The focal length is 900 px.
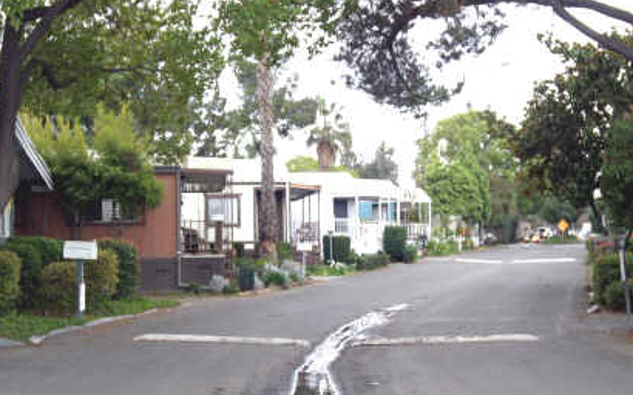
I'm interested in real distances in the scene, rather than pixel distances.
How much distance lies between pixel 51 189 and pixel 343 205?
24634 millimetres

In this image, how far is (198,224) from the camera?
34666 mm

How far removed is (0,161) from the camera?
14551mm

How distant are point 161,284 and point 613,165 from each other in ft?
49.8

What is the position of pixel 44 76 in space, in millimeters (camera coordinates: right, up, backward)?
(-5221, 2323, -17402)

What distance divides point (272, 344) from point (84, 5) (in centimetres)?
726

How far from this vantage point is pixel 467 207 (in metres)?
68.8

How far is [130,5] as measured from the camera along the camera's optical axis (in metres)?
17.4

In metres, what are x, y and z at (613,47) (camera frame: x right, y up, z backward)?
(4.51, 2.28, -13.59)

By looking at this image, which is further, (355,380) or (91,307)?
(91,307)

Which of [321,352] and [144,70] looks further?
[144,70]

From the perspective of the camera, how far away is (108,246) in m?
20.0

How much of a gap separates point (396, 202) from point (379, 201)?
5.55 m

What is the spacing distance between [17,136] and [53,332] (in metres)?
4.59

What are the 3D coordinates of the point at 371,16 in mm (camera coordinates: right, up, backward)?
(956, 3163, -15710)

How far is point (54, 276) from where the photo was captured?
17.1 meters

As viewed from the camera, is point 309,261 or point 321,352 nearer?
point 321,352

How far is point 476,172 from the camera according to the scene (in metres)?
71.2

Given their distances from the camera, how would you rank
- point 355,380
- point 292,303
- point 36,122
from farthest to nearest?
point 36,122 > point 292,303 > point 355,380

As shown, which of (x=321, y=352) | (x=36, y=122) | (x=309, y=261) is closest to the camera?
(x=321, y=352)

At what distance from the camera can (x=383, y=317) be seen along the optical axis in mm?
18420

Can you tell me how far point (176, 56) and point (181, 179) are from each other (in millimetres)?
8728

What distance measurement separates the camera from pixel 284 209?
118ft
